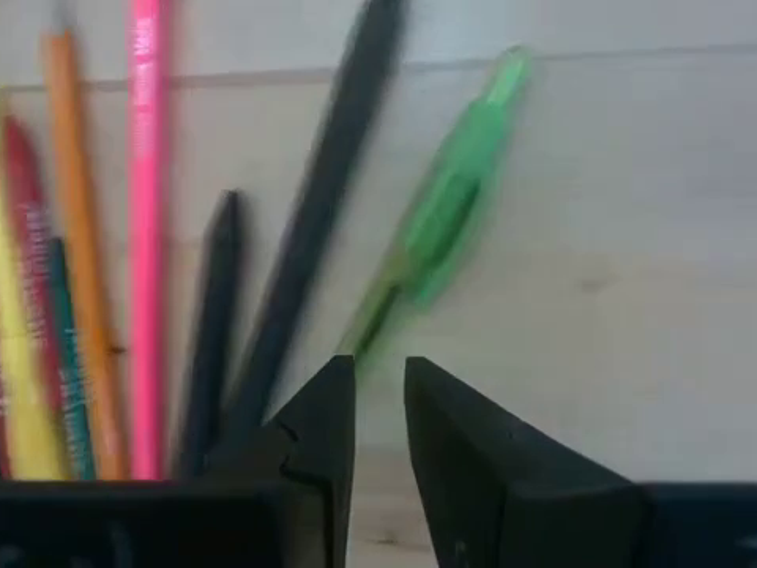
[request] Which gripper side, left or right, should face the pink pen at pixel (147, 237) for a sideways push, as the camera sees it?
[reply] left
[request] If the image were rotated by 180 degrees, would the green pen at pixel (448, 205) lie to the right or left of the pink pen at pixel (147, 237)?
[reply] left
